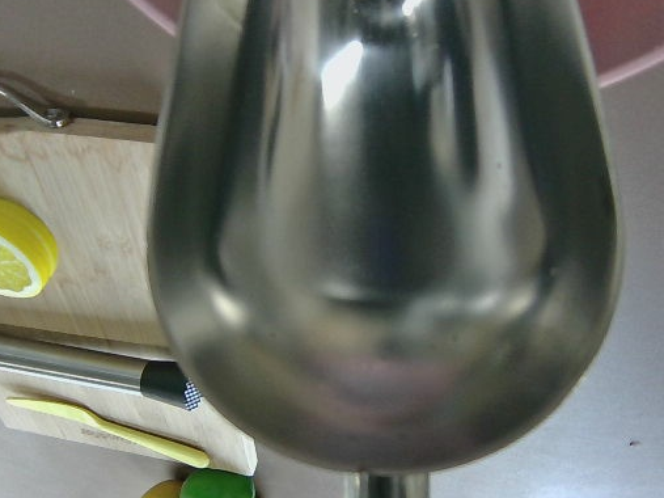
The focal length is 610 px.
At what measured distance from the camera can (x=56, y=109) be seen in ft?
1.002

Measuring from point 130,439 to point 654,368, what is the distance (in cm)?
38.7

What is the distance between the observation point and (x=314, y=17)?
0.129 metres

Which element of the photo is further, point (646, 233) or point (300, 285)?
point (646, 233)

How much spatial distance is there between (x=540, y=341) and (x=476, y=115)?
1.87 inches

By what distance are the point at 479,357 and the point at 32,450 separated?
62.3 centimetres

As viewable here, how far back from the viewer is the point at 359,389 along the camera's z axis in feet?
0.387

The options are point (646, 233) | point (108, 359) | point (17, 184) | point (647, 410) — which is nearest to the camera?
point (646, 233)

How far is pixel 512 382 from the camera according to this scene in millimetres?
123

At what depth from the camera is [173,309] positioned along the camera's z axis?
0.416 feet

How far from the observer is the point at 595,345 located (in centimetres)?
13.9

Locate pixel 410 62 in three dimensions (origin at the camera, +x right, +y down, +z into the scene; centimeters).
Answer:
(1.6, -3.8, 12.4)

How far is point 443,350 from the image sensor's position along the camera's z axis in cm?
12.0

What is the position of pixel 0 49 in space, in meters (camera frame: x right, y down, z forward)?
(-0.159, -0.096, 0.293)

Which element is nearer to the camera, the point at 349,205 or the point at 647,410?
the point at 349,205

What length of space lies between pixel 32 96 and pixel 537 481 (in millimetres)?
418

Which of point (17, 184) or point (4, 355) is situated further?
point (4, 355)

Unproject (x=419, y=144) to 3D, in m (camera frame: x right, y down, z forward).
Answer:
(0.017, -0.021, 0.120)

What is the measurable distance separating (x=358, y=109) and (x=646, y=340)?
10.86 inches

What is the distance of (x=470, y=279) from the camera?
12.0 cm

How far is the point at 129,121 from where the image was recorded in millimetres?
305

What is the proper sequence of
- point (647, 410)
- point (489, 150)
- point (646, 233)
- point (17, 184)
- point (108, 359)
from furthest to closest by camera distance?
point (108, 359)
point (647, 410)
point (17, 184)
point (646, 233)
point (489, 150)

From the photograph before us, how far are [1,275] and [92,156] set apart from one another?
10.9cm
